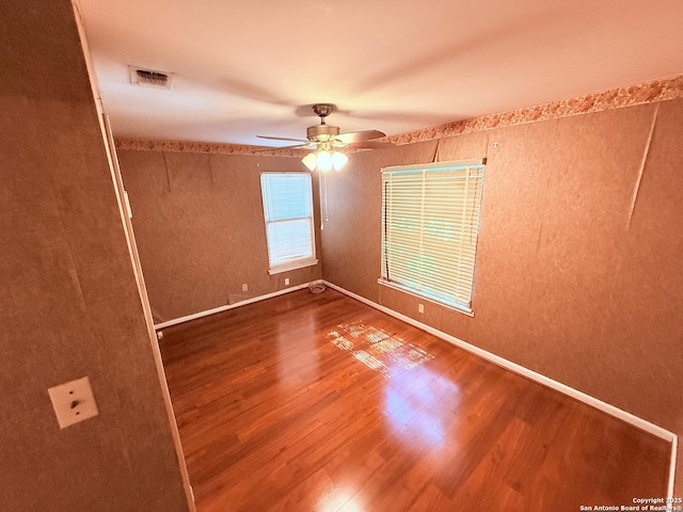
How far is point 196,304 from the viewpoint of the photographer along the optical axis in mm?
3824

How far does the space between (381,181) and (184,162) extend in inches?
101

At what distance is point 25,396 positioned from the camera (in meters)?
0.66

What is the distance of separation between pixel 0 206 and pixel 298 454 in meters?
2.00

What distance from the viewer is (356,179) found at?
3854mm

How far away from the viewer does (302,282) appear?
16.0 ft

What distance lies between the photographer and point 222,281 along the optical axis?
3.99 m

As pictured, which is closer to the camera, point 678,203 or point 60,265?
point 60,265

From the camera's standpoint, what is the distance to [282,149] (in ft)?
13.6

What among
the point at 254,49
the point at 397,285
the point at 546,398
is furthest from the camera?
the point at 397,285

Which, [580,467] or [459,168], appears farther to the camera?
[459,168]

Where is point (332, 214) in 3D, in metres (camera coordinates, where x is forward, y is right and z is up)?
(4.46, -0.15, 0.69)

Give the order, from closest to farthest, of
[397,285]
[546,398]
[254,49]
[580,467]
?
1. [254,49]
2. [580,467]
3. [546,398]
4. [397,285]

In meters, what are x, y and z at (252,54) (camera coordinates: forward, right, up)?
(1.25, -0.42, 0.94)

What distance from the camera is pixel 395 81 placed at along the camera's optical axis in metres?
1.58

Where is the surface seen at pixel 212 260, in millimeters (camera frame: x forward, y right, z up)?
(3857, -1857, -69)

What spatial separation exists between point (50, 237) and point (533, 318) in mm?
3054

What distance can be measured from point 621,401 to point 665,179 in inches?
64.0

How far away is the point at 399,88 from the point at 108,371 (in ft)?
6.42

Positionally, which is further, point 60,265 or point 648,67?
point 648,67

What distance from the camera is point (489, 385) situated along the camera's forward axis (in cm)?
243

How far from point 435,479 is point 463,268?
1.87 meters

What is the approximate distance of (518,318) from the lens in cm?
250
